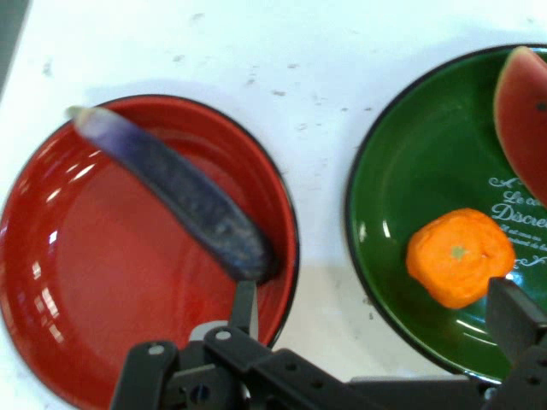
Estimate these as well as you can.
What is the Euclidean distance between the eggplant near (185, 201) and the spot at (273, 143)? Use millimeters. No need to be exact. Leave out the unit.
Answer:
87
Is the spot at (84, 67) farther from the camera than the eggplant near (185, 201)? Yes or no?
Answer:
Yes.
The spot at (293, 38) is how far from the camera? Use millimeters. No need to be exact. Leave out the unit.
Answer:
413
